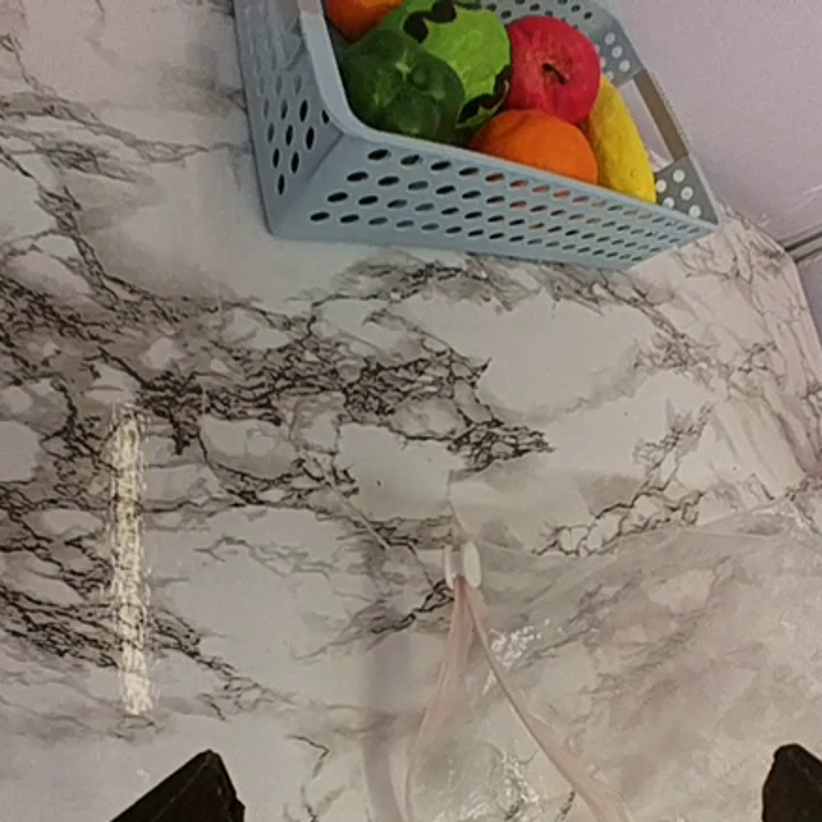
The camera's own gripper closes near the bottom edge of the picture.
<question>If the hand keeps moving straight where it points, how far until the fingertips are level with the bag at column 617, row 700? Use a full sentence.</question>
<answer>The gripper's remaining advance to be level with the bag at column 617, row 700 is 177 mm.</answer>
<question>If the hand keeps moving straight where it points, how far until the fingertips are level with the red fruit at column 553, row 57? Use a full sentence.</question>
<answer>The gripper's remaining advance to be level with the red fruit at column 553, row 57 is 321 mm.</answer>
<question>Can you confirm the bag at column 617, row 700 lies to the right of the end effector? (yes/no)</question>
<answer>yes</answer>
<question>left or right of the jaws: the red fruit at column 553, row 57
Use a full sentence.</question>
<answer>The side of the gripper that the red fruit at column 553, row 57 is on is the right.</answer>
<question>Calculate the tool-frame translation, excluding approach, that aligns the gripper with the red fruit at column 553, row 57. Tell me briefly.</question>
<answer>Move 33 mm to the right and 169 mm up.</answer>
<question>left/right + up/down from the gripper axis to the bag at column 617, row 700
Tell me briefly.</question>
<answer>It's 66 mm to the right and 163 mm down.</answer>
